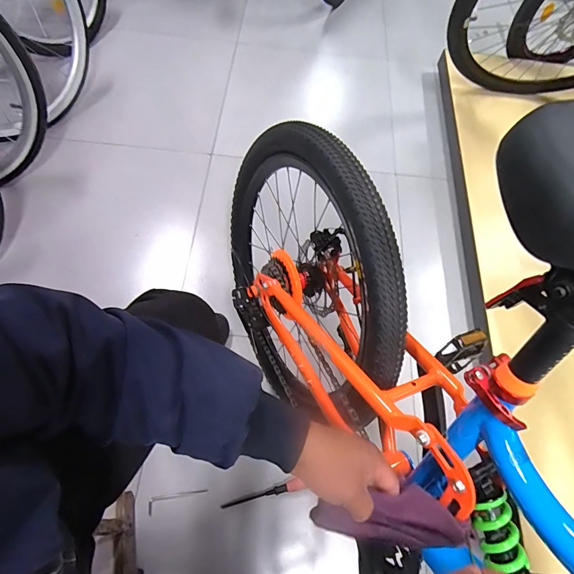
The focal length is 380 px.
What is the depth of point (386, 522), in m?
0.393
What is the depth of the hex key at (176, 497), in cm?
78.4
